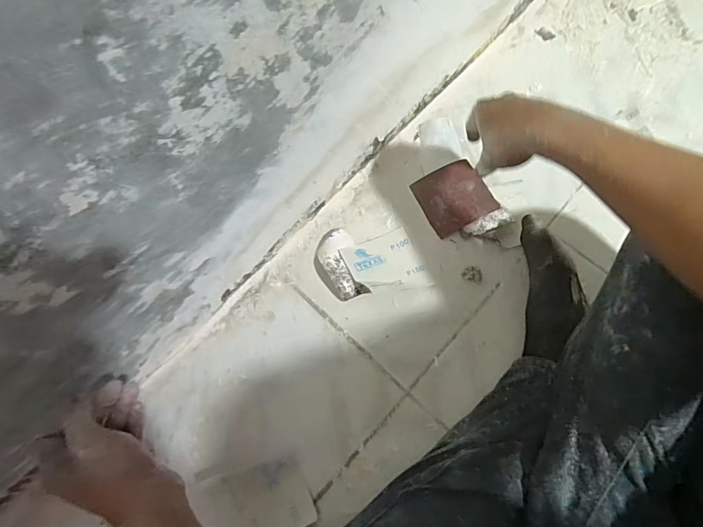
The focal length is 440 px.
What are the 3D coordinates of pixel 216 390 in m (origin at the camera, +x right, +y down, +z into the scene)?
(-0.168, 0.158, 0.552)

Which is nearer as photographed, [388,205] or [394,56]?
[394,56]

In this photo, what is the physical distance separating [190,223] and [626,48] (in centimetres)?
75.6

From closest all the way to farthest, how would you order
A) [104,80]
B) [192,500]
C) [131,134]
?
[104,80], [131,134], [192,500]

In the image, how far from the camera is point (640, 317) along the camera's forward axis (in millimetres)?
374

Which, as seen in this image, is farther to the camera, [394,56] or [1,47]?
[394,56]

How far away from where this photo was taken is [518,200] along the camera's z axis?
641mm

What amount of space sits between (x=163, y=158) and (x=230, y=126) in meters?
0.07

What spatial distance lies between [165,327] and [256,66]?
0.32 meters

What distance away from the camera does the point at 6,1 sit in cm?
20.9

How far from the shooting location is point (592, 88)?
0.70 meters

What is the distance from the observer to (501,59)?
71.9cm

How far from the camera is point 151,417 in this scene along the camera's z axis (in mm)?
545

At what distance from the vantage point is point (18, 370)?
0.38 metres

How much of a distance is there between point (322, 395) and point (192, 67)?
38.9 centimetres

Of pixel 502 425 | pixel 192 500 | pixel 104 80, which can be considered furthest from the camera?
pixel 192 500

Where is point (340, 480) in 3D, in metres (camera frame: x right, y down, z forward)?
(-0.012, 0.253, 0.511)

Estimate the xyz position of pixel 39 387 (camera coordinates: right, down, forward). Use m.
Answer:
(-0.293, 0.117, 0.425)

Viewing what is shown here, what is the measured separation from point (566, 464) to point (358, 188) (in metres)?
0.44

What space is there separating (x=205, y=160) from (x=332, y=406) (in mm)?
324

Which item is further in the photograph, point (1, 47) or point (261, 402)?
point (261, 402)

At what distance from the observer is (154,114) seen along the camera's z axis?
1.019 ft

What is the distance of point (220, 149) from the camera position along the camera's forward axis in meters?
0.39
